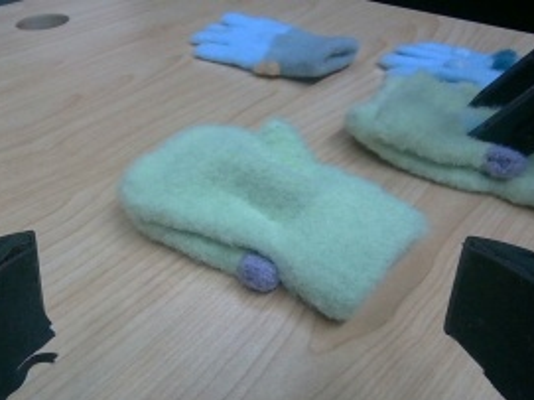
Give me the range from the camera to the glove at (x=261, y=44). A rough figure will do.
32 centimetres.
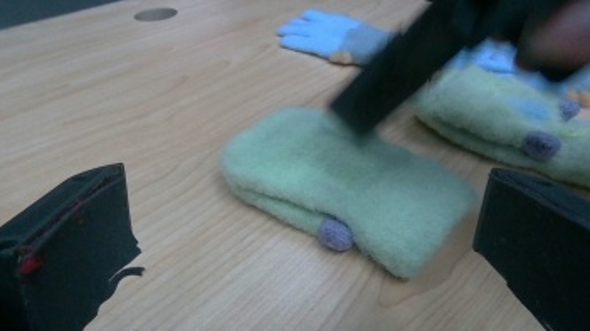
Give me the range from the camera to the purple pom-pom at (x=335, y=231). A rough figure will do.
16 centimetres.
